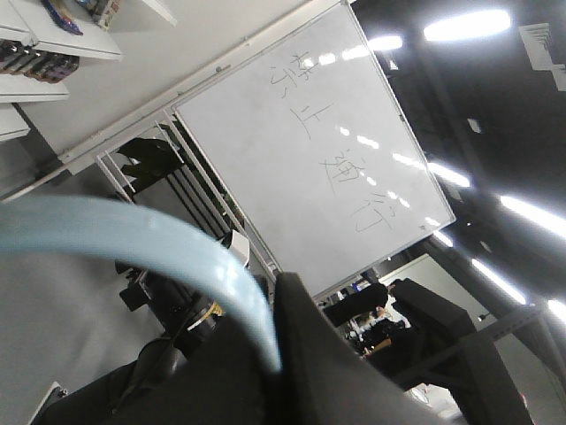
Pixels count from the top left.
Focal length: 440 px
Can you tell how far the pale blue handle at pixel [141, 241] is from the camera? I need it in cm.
7.0
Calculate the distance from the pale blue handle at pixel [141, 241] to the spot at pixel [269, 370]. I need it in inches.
1.5
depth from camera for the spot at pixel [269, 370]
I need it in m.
0.088
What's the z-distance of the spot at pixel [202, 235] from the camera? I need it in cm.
8.1
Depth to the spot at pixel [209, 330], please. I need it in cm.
45.1
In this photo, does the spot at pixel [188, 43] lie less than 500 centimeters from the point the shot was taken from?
yes
